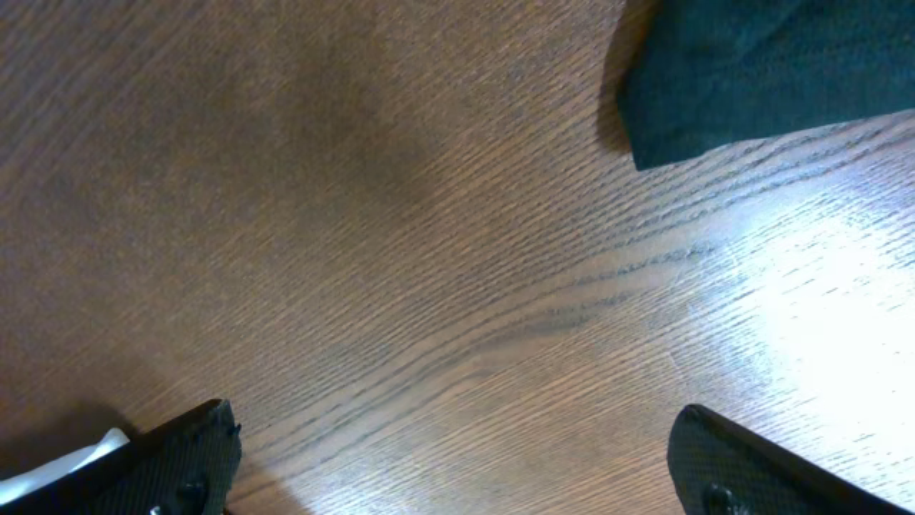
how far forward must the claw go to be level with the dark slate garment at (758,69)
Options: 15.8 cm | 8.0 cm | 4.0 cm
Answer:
8.0 cm
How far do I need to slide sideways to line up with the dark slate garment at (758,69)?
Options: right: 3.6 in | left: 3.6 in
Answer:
right: 3.6 in
